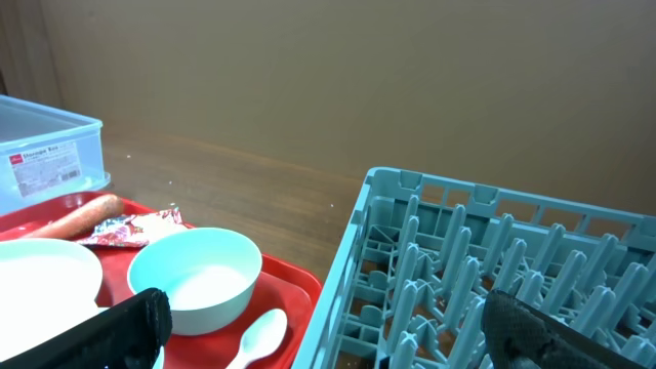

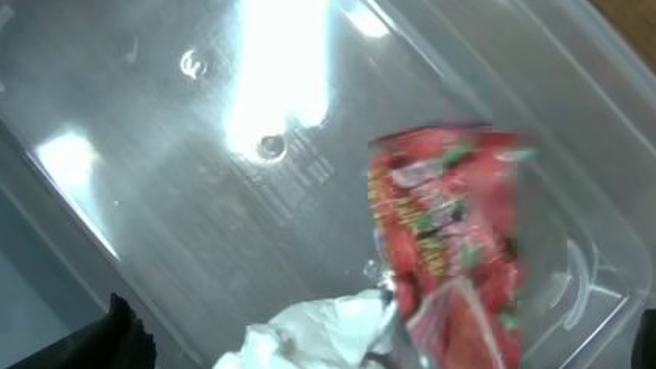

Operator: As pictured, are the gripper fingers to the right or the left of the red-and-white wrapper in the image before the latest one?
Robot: right
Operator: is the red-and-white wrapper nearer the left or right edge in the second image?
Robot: right
